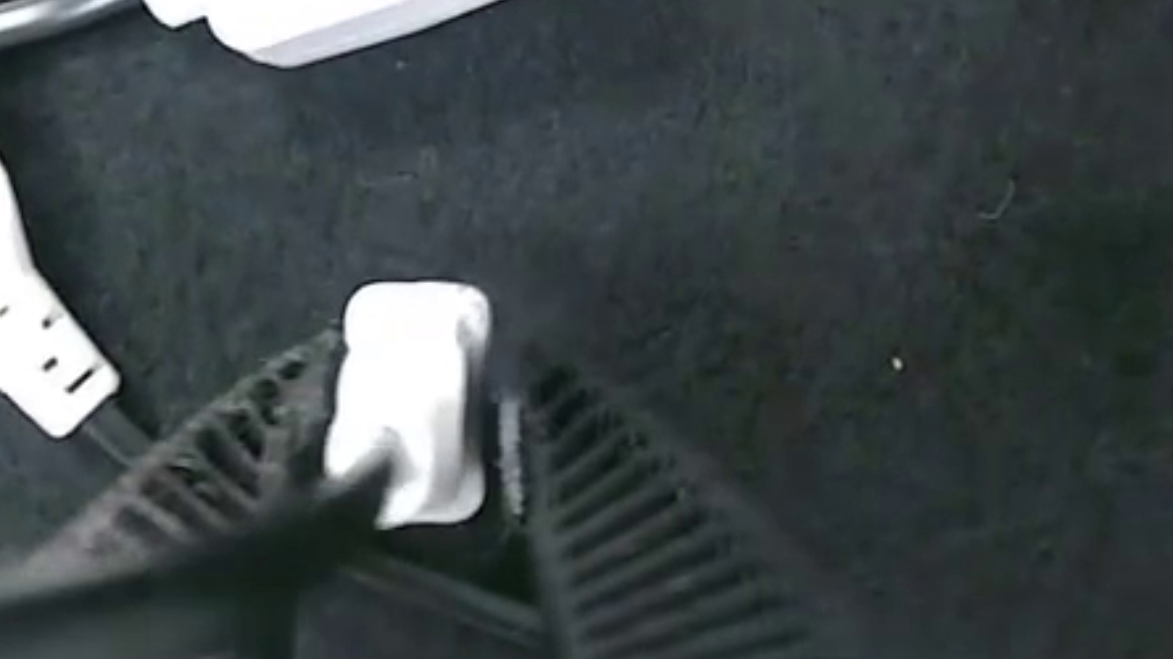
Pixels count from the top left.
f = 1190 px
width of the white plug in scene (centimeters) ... 1.6
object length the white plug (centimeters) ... 2.5
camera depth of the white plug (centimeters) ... 12.3
